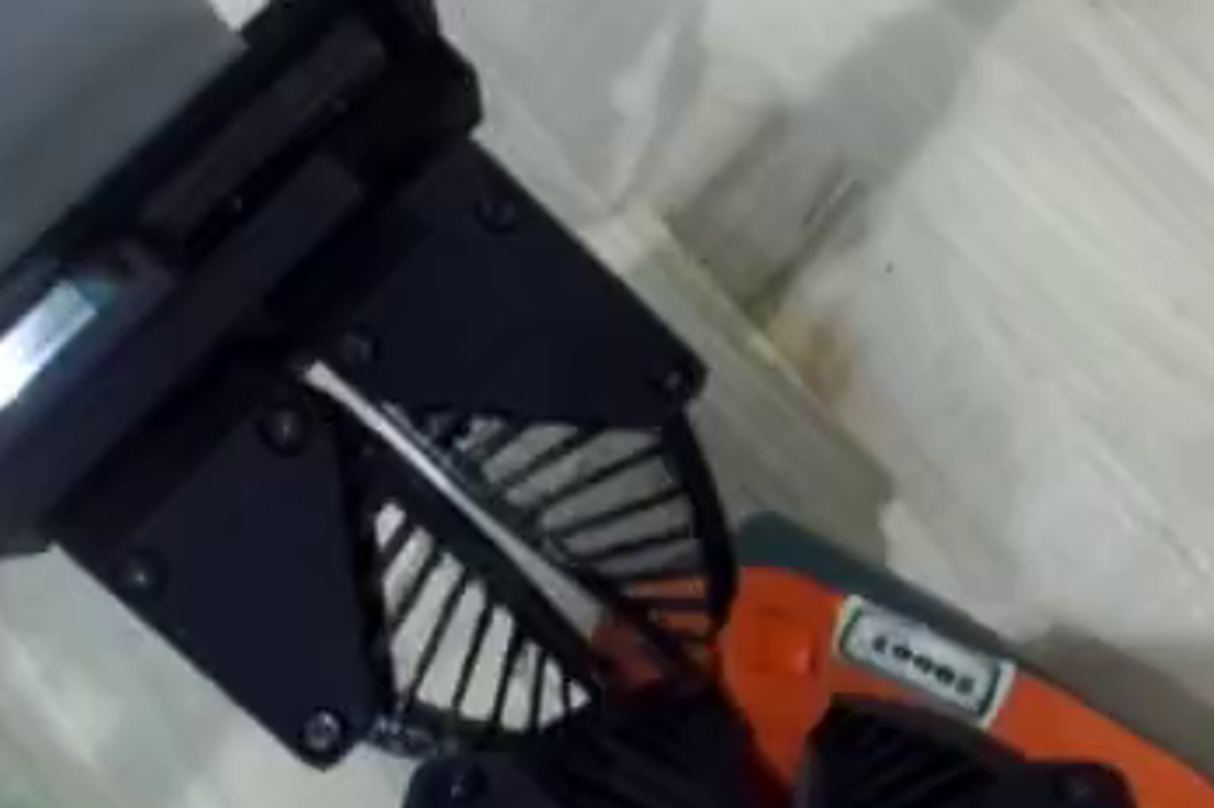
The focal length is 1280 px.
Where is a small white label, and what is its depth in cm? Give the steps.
Location: (890, 645)
Edge pixels: (842, 626), (1002, 697)
Apparent size = √((1002 − 842)² + (697 − 626)²) = 175 px
Physical size ≈ 3.1 cm
Distance from the camera = focal length × physical size / apparent size = 1280 × 3.1 / 175 = 22.7 cm
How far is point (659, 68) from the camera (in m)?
0.349
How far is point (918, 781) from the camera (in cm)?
16.9
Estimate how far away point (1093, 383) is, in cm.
31.6
